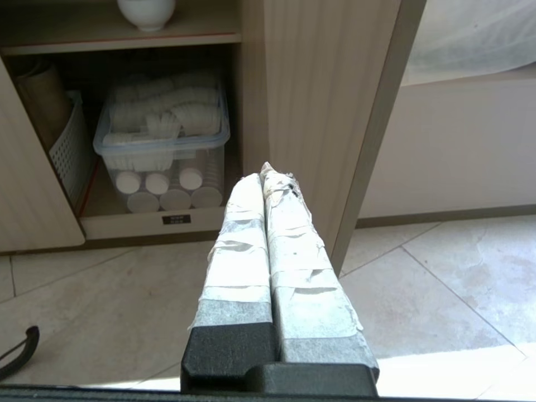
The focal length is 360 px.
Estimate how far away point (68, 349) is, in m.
0.762
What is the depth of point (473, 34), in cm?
63.3
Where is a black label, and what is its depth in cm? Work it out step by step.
Pixel: (173, 219)
Edges: (162, 220), (190, 218)
Apparent size = sqrt((190 - 162)^2 + (220 - 218)^2) = 28 px
Actual size ≈ 6.9 cm
Depth = focal length * actual size / apparent size = 360 * 6.9 / 28 = 88.7 cm
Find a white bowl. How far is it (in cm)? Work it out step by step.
Pixel: (151, 21)
Edges: (124, 15), (171, 15)
Apparent size = 171 - 124 = 47 px
Actual size ≈ 8.9 cm
Depth = focal length * actual size / apparent size = 360 * 8.9 / 47 = 68.2 cm
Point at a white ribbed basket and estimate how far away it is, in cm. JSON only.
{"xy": [71, 151], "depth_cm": 91.2}
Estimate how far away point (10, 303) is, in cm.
84.6
